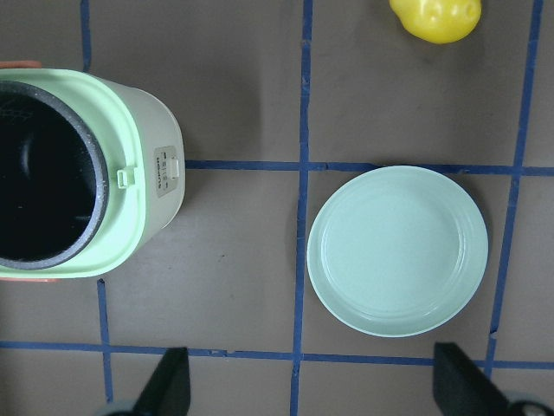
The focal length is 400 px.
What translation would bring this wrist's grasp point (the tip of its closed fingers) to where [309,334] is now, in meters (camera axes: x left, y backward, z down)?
(-0.024, -0.345, 0.103)

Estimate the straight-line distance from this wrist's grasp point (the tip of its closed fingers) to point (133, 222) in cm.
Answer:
21.1

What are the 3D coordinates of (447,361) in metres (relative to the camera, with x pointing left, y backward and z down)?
(-0.056, -0.134, 0.053)

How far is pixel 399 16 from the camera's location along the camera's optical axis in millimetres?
404

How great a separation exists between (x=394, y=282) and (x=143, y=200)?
0.308 m

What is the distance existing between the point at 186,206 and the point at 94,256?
0.161 meters

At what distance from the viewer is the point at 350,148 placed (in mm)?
455

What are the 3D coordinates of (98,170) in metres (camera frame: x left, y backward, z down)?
(0.136, -0.297, -0.026)

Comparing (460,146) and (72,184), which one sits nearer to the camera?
(72,184)

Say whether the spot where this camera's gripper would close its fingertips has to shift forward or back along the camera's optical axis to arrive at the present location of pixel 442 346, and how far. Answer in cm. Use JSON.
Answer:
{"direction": "back", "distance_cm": 1.8}

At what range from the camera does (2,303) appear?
1.690ft

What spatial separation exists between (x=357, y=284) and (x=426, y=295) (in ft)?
0.276

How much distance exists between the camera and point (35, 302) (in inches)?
20.18

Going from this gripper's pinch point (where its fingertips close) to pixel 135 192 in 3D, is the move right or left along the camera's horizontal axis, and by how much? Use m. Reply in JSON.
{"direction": "left", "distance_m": 0.126}

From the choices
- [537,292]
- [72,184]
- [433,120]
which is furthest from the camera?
[537,292]

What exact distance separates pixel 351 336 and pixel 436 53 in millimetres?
345

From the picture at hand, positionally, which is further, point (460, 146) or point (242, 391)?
point (242, 391)

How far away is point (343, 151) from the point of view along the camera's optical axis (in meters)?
0.457

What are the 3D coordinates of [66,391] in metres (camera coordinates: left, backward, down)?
(0.291, -0.537, 0.251)

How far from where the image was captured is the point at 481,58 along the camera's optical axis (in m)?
0.429

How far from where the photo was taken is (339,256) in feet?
1.543

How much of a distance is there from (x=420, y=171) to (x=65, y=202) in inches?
14.80

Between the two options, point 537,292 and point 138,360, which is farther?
point 138,360

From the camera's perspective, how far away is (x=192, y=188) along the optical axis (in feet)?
1.554

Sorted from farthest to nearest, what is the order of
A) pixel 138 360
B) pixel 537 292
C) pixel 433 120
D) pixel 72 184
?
pixel 138 360
pixel 537 292
pixel 433 120
pixel 72 184

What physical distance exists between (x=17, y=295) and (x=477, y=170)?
586 mm

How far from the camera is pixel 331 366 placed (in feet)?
1.679
